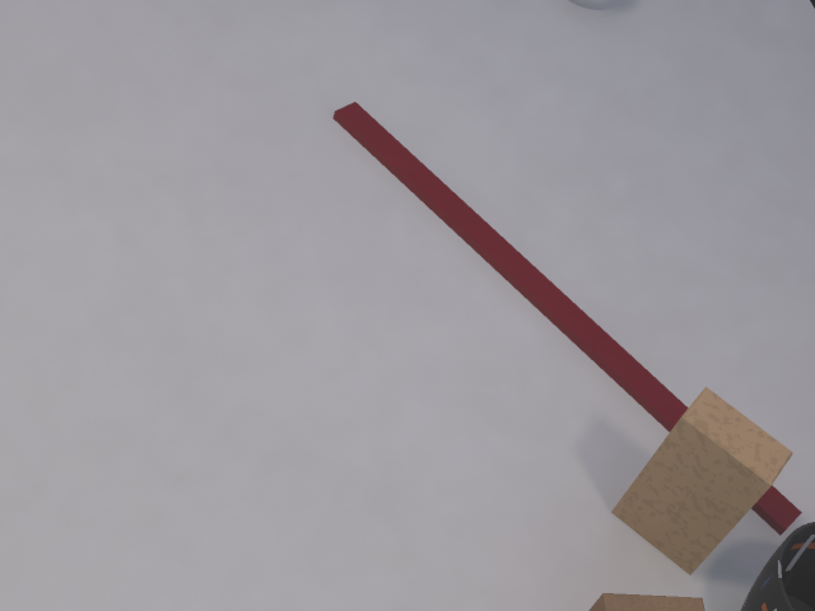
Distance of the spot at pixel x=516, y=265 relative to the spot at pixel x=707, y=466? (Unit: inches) 6.2
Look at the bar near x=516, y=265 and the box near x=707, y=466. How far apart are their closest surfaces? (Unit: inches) 1.2
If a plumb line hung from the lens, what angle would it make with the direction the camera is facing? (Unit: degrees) 41
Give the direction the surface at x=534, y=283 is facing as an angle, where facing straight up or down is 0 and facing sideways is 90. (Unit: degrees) 0
